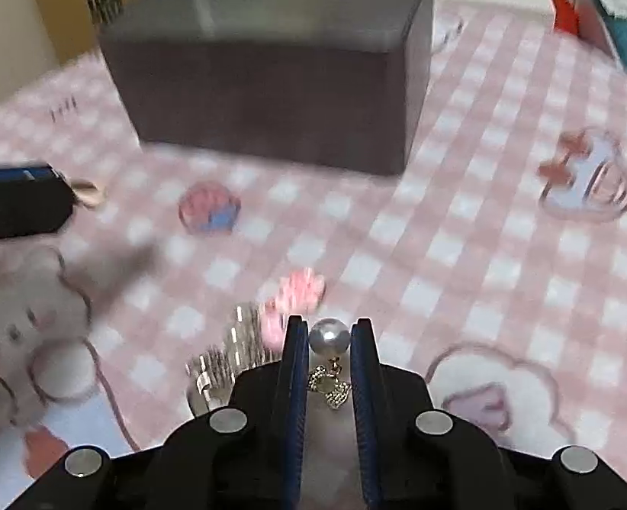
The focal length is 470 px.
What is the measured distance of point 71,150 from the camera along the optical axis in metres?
0.240

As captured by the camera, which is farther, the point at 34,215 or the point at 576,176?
the point at 576,176

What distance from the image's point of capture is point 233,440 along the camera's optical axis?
3.02 inches

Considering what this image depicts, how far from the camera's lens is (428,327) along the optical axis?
6.21 inches

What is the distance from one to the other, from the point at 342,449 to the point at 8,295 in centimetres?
16.1

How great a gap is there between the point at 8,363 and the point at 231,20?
222mm

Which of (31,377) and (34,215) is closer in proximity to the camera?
(34,215)

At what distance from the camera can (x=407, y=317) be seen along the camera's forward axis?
16.1cm

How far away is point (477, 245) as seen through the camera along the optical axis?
0.575 ft

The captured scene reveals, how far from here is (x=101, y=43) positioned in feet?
0.599

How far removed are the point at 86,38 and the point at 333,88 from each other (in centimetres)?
93.3

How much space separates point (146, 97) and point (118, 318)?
0.103 metres

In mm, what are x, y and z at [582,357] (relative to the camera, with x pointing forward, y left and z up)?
(142, -92, -37)

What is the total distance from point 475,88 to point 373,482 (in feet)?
0.712

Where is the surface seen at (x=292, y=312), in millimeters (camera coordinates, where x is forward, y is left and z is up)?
(166, 7, -20)

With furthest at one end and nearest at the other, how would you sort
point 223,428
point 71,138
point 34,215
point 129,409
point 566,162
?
point 71,138, point 566,162, point 129,409, point 34,215, point 223,428

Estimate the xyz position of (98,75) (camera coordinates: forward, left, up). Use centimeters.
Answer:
(28.9, 15.2, 12.2)

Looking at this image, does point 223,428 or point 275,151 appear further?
point 275,151

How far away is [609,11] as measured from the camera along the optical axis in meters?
0.815

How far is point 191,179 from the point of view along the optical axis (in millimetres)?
214

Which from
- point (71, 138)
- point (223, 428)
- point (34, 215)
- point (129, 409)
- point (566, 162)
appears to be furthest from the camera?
point (71, 138)

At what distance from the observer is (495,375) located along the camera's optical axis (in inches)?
5.69
